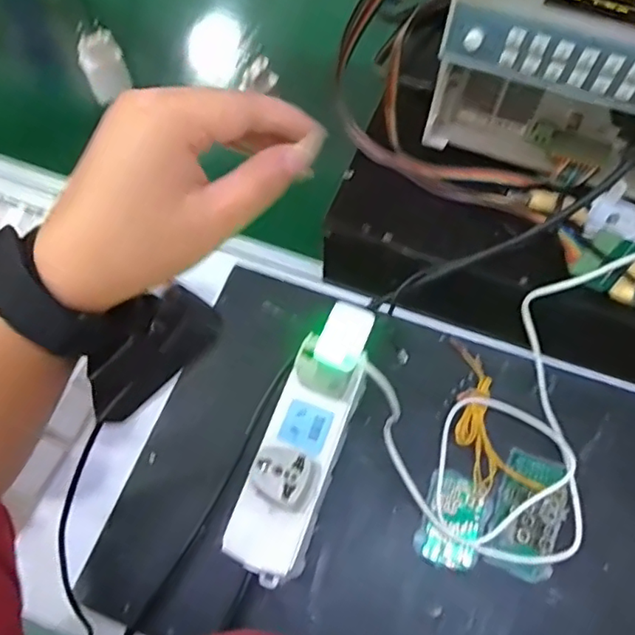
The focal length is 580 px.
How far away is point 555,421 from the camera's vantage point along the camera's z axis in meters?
0.440

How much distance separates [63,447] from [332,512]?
0.219 meters

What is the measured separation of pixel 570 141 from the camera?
42.0 cm

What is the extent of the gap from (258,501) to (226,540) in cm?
3.3

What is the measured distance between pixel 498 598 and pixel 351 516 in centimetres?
11.5

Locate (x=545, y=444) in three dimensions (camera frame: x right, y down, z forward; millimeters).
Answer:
(173, 97, 436)

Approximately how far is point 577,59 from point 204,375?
33.5 cm

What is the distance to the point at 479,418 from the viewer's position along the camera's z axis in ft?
1.458

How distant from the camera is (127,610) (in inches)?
15.99

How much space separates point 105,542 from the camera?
0.424m

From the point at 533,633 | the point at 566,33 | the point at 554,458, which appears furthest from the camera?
the point at 554,458

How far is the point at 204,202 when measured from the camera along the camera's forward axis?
22.3 cm

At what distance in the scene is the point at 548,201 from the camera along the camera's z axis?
39.8 centimetres

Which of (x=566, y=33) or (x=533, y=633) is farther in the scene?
(x=533, y=633)

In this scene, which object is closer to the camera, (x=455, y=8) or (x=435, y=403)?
(x=455, y=8)

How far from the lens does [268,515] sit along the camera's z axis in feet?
1.306

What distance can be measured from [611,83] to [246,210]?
8.47 inches

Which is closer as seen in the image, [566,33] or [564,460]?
[566,33]

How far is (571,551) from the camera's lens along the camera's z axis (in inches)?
16.05

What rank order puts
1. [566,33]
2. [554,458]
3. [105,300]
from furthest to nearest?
[554,458] > [566,33] > [105,300]

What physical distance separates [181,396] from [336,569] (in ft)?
0.585

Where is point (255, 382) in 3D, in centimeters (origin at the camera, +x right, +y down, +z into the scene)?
(-4.8, 5.0, 44.8)

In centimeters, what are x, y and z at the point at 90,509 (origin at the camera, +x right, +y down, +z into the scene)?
(-17.0, 14.3, 43.0)
